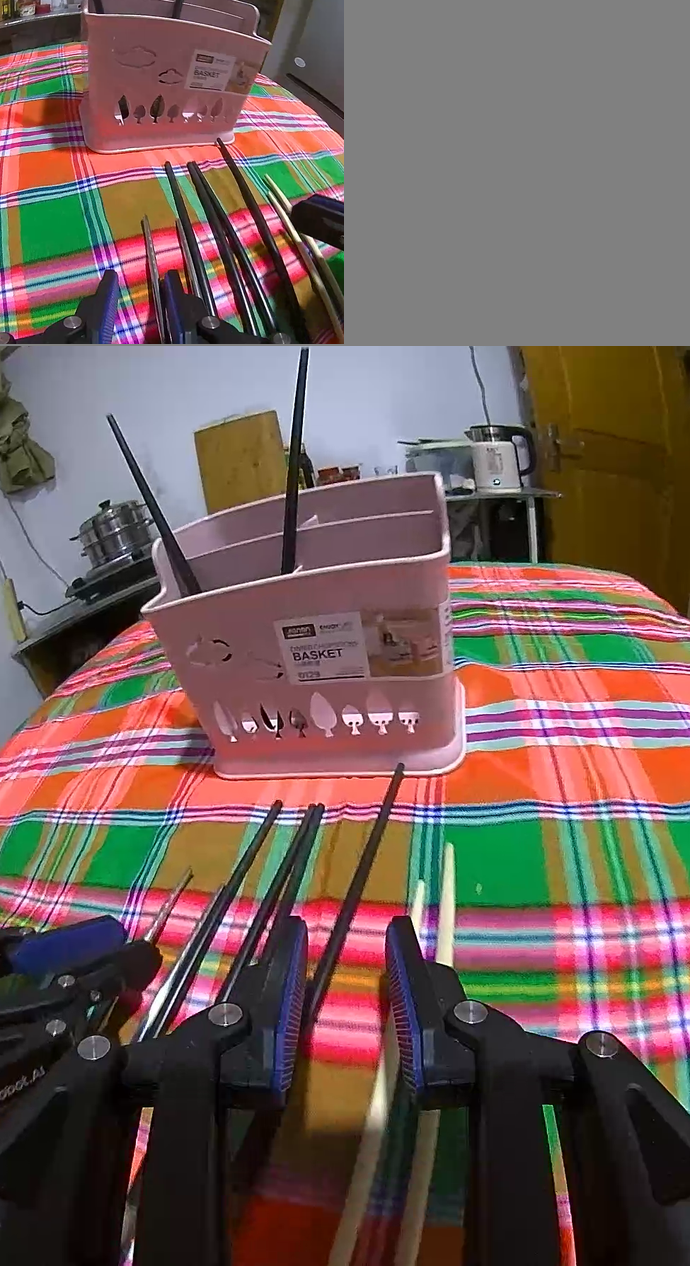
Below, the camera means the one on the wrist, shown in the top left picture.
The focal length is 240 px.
1. Give me the range from the camera to the pink utensil basket at (169,79).
A. 16.7 cm
B. 4.2 cm
C. 6.7 cm
D. 10.5 cm
A
2. Please tell me the depth of pixel (4,179) as seen from the camera.
A. 23.9 cm
B. 14.3 cm
B
3. Distance, pixel (246,242) to the pink utensil basket at (169,79)?
A. 20.4 cm
B. 12.6 cm
B
4. Distance from camera to pixel (96,257): does it exceed 25 cm?
A. No
B. Yes
A
5. distance from camera to pixel (78,37)?
A. 337.2 cm
B. 133.6 cm
C. 212.2 cm
B
6. From the camera, how far is pixel (203,226)?
A. 15.6 cm
B. 53.5 cm
C. 99.1 cm
D. 28.9 cm
A
7. Give me the range from the camera to pixel (246,242).
A. 7.0 cm
B. 15.2 cm
B
